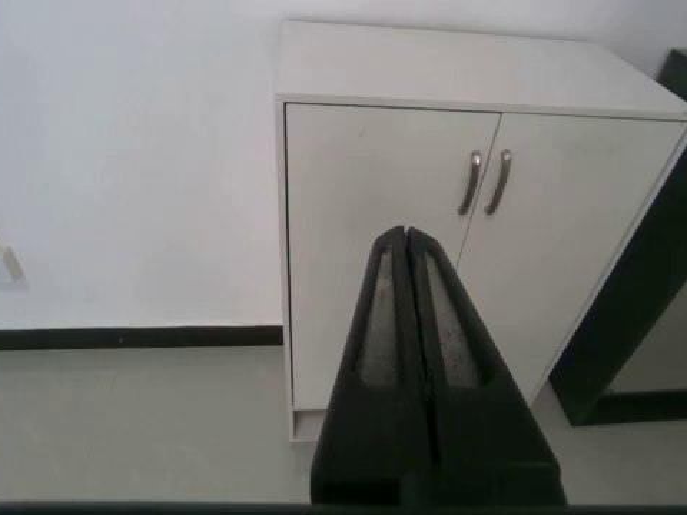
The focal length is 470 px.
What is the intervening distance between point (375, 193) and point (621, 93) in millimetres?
299

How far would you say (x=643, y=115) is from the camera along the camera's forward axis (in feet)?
1.577

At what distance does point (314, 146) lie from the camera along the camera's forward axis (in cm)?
45.7

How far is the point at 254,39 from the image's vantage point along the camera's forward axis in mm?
640

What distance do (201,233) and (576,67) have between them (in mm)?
634

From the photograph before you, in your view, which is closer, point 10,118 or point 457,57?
point 457,57

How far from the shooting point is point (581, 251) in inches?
23.55

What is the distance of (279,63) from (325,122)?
9.8 cm

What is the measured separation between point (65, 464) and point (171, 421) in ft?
0.597

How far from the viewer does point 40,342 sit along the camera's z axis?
99.0 centimetres

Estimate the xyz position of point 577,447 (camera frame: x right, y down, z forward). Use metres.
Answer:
(0.469, 0.380, 0.910)

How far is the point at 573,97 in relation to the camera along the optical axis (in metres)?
0.486

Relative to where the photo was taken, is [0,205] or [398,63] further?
[0,205]

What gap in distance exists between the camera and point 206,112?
701mm

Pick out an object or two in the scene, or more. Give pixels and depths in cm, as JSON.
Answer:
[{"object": "white cabinet", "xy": [484, 172], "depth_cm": 50.2}]

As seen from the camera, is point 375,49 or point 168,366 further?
point 168,366

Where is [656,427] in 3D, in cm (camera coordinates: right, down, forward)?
(65.8, 35.7, 94.5)

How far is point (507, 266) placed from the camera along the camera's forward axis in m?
0.604
